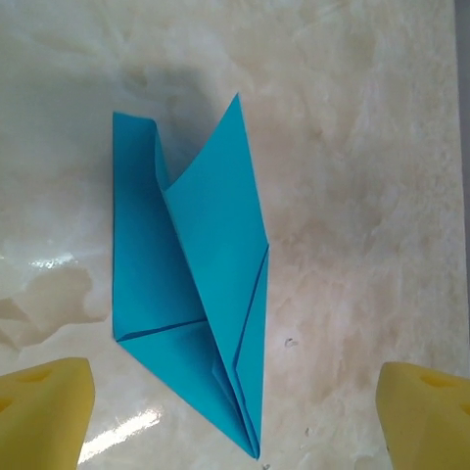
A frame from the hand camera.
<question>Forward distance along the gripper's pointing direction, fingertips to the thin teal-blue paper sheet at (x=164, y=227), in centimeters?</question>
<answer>10.3 centimeters</answer>
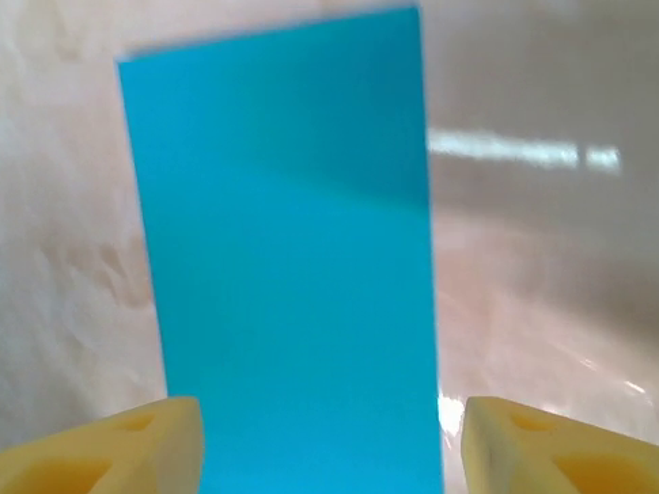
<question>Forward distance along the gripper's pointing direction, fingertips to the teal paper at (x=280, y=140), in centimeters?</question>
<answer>6.8 centimeters</answer>
